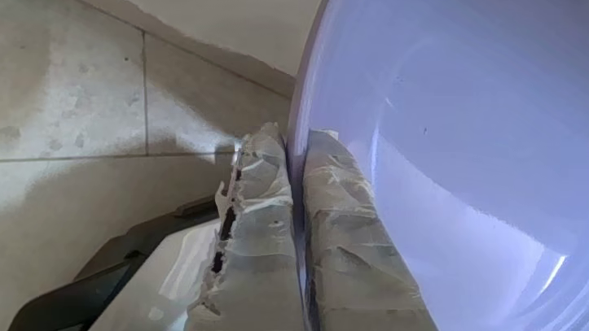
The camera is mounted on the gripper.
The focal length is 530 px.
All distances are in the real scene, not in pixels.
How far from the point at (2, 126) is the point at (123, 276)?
The distance is about 10.9 inches.

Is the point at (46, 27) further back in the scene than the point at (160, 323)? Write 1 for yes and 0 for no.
1

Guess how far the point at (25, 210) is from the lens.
About 23.8 inches from the camera.

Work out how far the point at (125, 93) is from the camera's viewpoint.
25.2 inches or so.

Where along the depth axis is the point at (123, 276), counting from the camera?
Approximately 17.5 inches.

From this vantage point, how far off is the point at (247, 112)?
Looks like 27.8 inches.

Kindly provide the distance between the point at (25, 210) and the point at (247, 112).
They're about 11.9 inches apart.

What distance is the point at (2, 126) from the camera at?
I'd say 23.2 inches.

